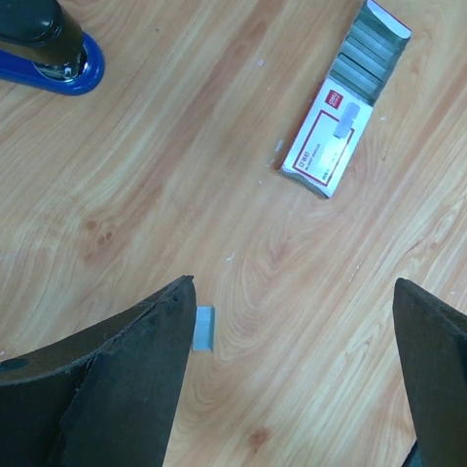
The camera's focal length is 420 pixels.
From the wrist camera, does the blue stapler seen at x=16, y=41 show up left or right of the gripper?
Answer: Left
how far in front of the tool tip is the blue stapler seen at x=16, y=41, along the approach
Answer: About 9.9cm
